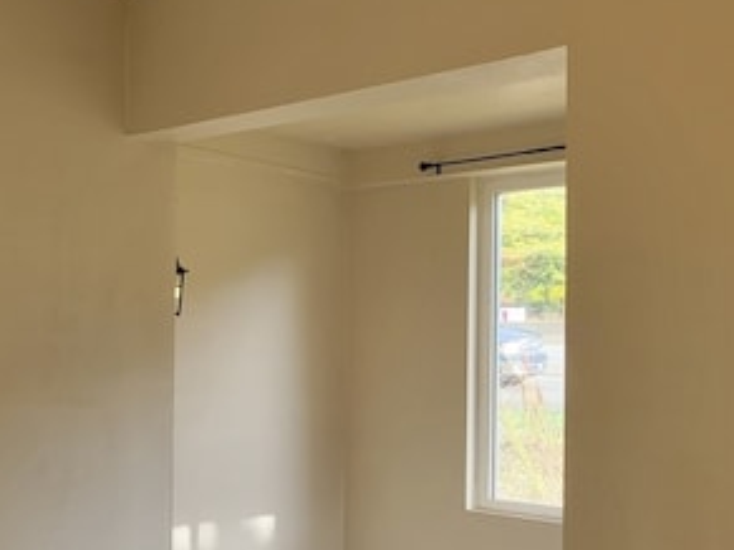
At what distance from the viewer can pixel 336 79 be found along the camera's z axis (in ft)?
8.79

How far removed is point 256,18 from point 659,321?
1.33 metres

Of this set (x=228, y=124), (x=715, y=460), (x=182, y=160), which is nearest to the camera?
(x=715, y=460)

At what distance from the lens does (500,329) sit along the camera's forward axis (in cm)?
446

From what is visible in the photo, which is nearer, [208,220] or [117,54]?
[117,54]

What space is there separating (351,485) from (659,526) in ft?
9.36

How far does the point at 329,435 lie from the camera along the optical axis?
15.8 ft

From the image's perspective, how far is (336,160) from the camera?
4879 mm

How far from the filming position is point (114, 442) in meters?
3.17

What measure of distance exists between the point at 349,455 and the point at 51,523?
2017 mm

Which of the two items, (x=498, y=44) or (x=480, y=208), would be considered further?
(x=480, y=208)

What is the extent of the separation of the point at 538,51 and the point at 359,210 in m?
2.61

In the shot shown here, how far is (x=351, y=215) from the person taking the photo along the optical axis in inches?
193

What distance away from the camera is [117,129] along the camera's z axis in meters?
3.25

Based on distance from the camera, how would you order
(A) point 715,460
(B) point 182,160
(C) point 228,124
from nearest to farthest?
(A) point 715,460, (C) point 228,124, (B) point 182,160

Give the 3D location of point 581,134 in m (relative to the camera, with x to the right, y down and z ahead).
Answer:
(0.40, -0.26, 2.24)

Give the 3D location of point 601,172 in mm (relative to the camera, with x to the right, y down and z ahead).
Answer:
(432, -189, 2212)

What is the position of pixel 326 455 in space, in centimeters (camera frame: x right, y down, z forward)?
(-17, 76, 479)

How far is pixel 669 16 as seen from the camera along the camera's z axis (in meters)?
2.14

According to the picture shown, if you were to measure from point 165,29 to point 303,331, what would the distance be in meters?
1.83

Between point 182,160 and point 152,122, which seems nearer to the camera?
point 152,122

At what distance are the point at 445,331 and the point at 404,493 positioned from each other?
0.69m

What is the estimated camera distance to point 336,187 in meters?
4.89
